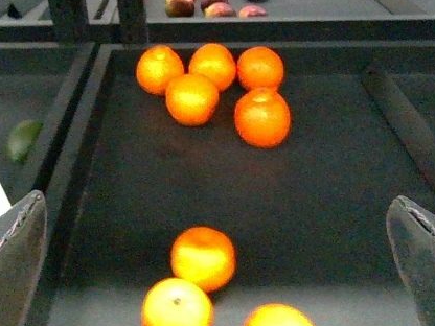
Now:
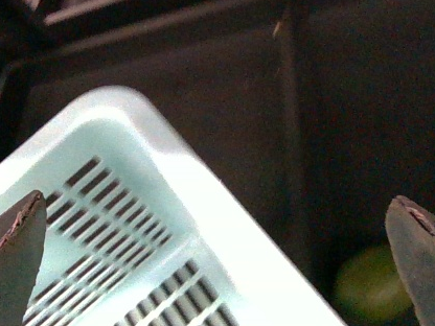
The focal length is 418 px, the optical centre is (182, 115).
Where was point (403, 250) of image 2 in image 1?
on the gripper
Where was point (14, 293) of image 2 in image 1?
on the gripper
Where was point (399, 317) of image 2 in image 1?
on the gripper
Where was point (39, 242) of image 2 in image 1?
on the gripper
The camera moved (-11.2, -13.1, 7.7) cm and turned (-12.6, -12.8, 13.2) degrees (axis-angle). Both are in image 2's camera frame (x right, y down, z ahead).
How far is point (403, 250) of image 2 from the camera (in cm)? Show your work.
Match in image 1: it moves with the camera, so can't triangulate
Estimated depth ≈ 8.9 cm
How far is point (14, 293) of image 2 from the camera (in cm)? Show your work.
Match in image 1: it moves with the camera, so can't triangulate
Estimated depth ≈ 7.2 cm
